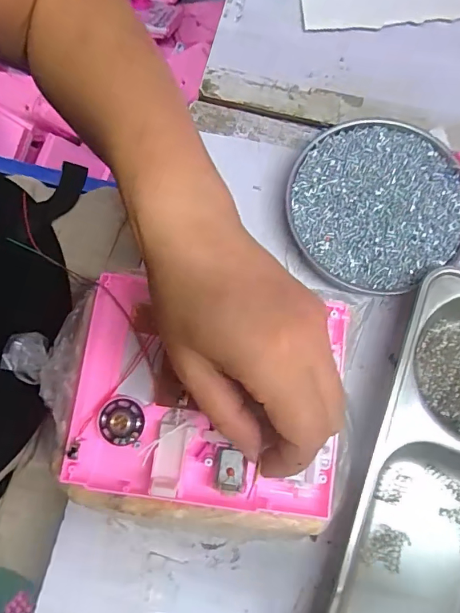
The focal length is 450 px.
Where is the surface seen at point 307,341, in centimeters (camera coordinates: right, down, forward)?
(3.2, 1.4, 18.5)

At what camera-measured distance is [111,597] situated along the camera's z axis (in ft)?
0.975

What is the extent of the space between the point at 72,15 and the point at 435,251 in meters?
0.278

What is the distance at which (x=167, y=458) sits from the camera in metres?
0.278

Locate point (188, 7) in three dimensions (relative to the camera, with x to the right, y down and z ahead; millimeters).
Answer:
(-102, -732, 1100)

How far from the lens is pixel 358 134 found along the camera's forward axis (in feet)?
1.132

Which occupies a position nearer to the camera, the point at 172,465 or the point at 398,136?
the point at 172,465

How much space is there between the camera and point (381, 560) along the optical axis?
11.77 inches

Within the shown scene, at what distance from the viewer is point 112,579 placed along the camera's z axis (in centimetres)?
30.0

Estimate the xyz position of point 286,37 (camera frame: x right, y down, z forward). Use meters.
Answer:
(0.047, -0.226, 0.378)

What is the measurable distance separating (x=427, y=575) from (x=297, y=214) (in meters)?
0.261

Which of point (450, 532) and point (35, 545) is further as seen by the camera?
point (35, 545)

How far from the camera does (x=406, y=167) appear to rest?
34.3 cm

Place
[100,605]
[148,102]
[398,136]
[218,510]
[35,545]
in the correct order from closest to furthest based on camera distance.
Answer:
[148,102], [218,510], [100,605], [398,136], [35,545]

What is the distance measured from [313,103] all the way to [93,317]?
244 millimetres

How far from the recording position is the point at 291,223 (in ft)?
1.107

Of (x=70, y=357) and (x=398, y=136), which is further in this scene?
(x=398, y=136)

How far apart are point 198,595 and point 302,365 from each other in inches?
8.24

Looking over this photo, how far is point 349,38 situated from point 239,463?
1.148 feet

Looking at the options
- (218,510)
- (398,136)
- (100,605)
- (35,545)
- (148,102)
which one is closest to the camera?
(148,102)

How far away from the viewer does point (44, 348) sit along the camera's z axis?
32.2 centimetres

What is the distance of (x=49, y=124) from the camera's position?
85.1 centimetres

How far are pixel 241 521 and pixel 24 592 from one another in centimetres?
92.4
